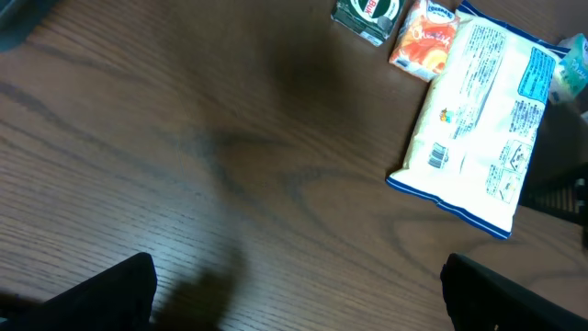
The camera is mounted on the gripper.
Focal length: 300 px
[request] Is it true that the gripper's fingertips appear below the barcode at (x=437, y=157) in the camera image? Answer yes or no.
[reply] Yes.
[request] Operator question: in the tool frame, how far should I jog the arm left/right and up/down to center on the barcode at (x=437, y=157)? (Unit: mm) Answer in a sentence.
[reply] Aligning the claw with the barcode at (x=437, y=157) in gripper coordinates takes 141 millimeters right and 50 millimeters down.
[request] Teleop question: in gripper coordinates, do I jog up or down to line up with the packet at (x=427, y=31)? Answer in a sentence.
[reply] In gripper coordinates, the vertical direction toward the packet at (x=427, y=31) is up.
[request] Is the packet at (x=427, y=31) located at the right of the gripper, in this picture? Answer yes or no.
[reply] yes
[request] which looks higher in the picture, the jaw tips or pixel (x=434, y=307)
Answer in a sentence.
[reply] In the picture, the jaw tips appear higher than pixel (x=434, y=307).
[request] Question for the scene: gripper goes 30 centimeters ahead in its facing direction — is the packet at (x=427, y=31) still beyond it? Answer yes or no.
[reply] no
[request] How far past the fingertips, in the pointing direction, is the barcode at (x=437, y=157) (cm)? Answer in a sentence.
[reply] The forward offset of the barcode at (x=437, y=157) from the gripper's fingertips along the approach axis is 19.8 centimeters.
